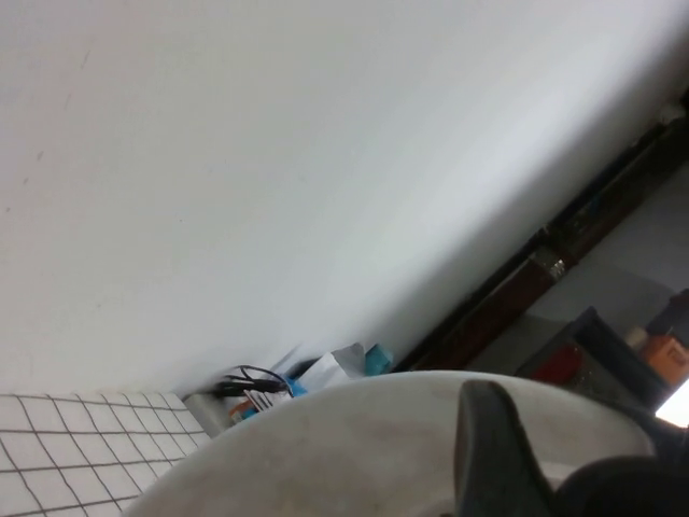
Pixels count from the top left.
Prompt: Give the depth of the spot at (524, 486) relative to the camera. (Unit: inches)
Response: 3 in.

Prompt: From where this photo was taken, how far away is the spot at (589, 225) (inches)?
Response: 129 in.

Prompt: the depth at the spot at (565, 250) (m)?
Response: 3.33 m.

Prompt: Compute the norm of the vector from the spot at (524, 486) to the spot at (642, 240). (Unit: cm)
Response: 353 cm.

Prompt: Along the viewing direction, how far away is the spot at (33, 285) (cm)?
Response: 48 cm.

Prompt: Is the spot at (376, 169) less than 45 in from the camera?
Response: Yes.

